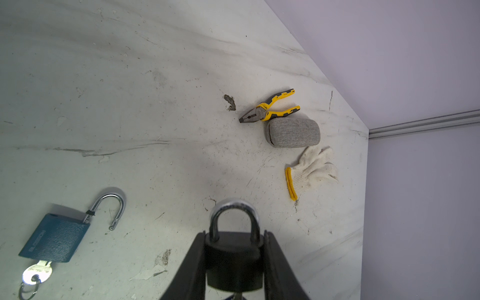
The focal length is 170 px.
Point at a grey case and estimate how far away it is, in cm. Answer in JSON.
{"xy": [289, 132], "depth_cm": 33.8}
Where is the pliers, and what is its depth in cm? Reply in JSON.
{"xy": [259, 114], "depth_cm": 32.7}
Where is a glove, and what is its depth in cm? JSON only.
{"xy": [314, 169], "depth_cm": 41.3}
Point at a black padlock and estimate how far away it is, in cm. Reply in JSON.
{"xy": [234, 250], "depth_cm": 8.0}
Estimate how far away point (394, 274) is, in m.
0.496
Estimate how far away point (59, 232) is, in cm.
16.5
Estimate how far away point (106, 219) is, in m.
0.196
